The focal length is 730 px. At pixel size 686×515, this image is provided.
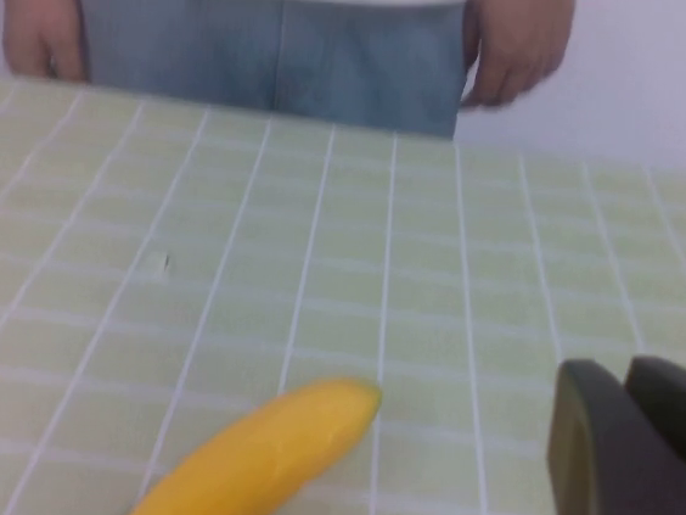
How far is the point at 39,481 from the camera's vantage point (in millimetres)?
298

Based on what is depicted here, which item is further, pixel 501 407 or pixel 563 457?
pixel 501 407

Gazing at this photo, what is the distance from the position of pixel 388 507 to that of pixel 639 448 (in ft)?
0.769

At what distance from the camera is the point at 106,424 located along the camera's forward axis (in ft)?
1.066

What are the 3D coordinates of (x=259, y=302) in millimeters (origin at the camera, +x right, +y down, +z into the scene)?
(-46, 25, 404)

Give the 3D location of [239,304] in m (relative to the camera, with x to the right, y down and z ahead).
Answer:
(-0.057, 0.026, 0.400)

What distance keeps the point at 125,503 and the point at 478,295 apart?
8.98 inches

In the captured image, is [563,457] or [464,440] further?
[464,440]

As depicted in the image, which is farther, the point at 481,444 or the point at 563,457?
the point at 481,444

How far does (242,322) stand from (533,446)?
0.522 feet

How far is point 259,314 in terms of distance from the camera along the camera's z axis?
39.5 centimetres

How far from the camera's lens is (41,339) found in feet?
1.192

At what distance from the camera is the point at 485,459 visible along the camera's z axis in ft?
1.084

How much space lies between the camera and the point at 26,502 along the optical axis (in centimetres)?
28.9

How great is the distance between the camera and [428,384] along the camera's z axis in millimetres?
365

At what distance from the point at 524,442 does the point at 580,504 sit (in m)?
0.250

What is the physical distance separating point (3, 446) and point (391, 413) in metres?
0.171

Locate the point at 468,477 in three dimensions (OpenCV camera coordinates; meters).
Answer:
(0.055, 0.097, 0.321)

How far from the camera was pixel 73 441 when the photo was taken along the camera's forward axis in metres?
0.316

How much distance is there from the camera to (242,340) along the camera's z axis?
1.239 ft

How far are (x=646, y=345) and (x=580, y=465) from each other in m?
0.338
